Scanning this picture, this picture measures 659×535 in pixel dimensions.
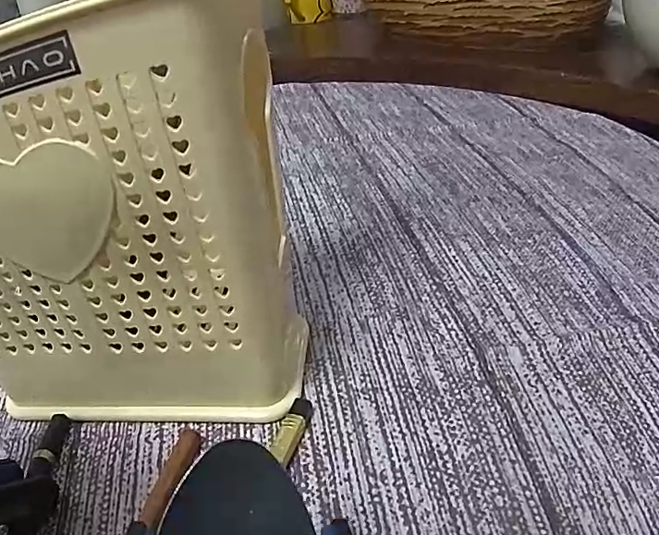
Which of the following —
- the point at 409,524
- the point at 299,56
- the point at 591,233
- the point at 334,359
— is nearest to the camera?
the point at 409,524

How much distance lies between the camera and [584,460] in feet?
0.579

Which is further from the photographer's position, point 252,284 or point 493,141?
point 493,141

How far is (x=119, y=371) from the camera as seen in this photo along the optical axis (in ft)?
0.643

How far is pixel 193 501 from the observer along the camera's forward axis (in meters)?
0.110

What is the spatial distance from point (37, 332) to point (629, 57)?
0.783m

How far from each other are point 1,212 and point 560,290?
23.5 cm

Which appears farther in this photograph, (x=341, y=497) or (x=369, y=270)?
(x=369, y=270)

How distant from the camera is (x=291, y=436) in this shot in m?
0.189

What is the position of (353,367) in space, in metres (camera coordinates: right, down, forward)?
(0.010, 0.039, 0.224)

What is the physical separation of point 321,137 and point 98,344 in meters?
0.293

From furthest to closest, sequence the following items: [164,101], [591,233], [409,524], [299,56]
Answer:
[299,56]
[591,233]
[409,524]
[164,101]

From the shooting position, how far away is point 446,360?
0.222m

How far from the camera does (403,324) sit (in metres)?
0.239

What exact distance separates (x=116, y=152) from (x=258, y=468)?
0.299ft

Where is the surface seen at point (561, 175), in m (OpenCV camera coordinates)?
(0.157, -0.068, 0.361)

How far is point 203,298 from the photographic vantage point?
175mm

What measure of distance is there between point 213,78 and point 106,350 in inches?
4.25

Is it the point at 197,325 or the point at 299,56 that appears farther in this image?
the point at 299,56

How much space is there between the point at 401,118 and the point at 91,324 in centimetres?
34.6

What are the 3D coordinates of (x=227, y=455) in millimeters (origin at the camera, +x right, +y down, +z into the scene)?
(-22, 41, 119)

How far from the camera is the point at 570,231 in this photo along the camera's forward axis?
0.982ft

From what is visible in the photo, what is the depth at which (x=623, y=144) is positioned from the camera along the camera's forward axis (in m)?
0.409
